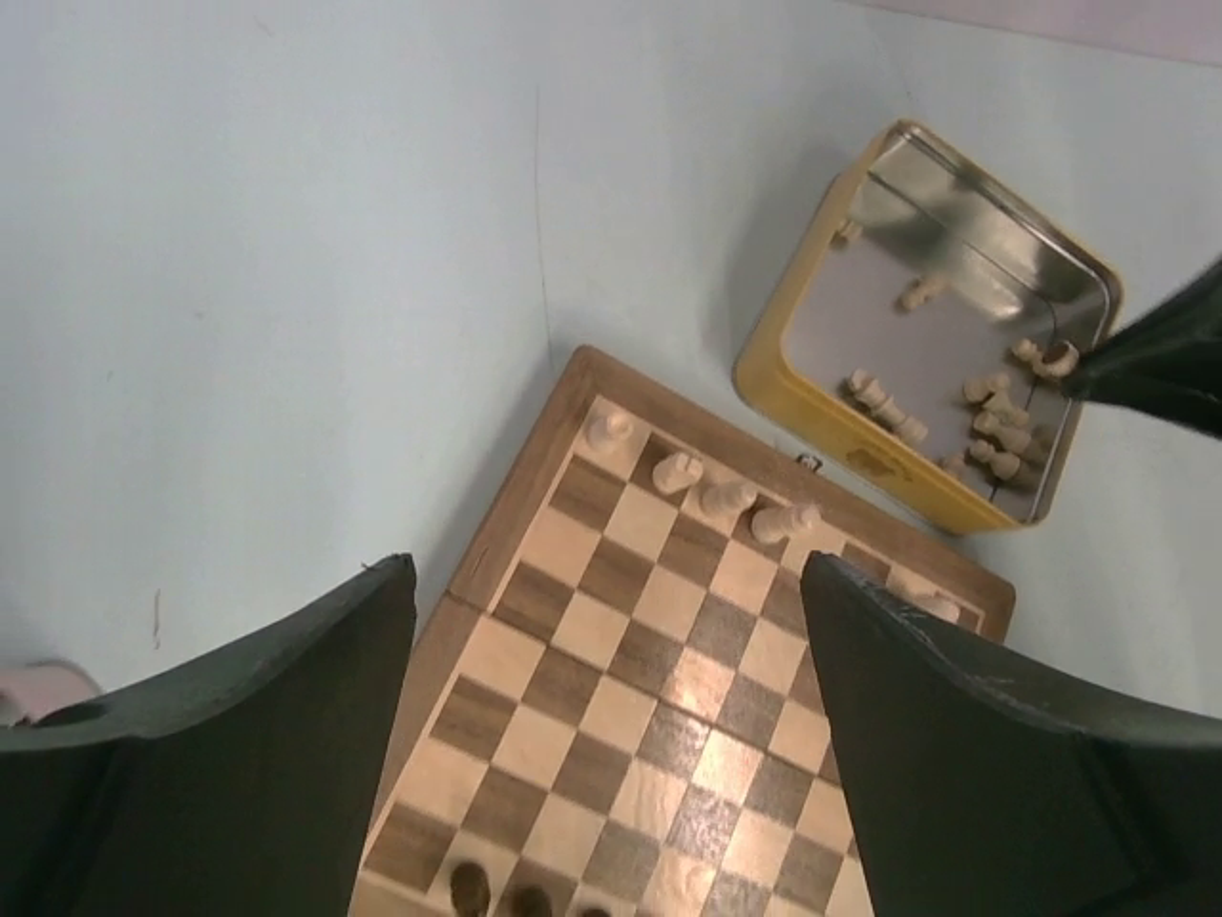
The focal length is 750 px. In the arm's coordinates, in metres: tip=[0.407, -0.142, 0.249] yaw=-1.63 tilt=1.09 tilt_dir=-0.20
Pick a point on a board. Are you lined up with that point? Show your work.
Board: pixel (613, 740)
Where the gripper would land, going straight down: (500, 587)
Error right in the image: about 0.054 m
Error up in the image: about -0.072 m
Image right, in the arm's axes = (cos(yaw), sin(yaw)) = (cos(-1.63), sin(-1.63)) = (-0.059, -0.998)
Image up, in the arm's axes = (-sin(yaw), cos(yaw)) = (0.998, -0.059)
Move = error right * image right + error up * image up = 0.054 * (-0.059, -0.998) + (-0.072) * (0.998, -0.059) = (-0.075, -0.050) m
Goal = tip + move = (0.407, -0.142) + (-0.075, -0.050) = (0.332, -0.192) m
Length of the move = sqrt((-0.075)^2 + (-0.050)^2) = 0.090 m
Lined up (within 0.02 m)? 0.090 >= 0.02, so no
